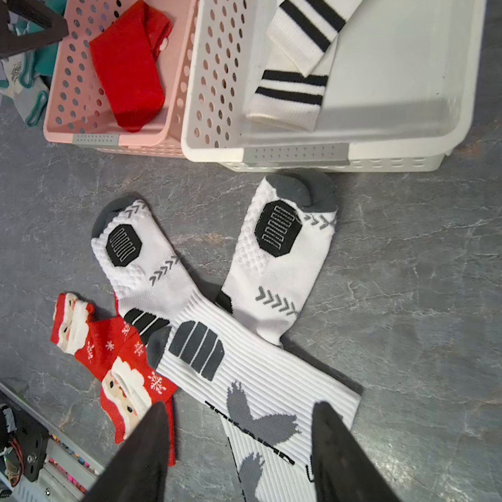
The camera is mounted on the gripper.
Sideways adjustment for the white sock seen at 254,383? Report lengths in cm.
1.6 centimeters to the right.

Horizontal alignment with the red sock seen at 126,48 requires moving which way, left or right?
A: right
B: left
B

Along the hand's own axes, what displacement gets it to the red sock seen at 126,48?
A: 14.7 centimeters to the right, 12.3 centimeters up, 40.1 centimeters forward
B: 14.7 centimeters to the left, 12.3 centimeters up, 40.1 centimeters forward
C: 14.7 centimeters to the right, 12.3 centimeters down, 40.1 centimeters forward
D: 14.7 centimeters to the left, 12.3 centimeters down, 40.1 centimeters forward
B

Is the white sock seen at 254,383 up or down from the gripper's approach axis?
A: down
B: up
A

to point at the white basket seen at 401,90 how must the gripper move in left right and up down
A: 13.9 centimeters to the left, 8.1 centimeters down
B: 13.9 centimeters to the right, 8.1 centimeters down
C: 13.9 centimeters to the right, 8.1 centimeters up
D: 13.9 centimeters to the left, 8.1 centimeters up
C

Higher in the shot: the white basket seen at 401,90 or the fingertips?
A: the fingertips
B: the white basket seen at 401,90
B

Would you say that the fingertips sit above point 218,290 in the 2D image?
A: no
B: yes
A

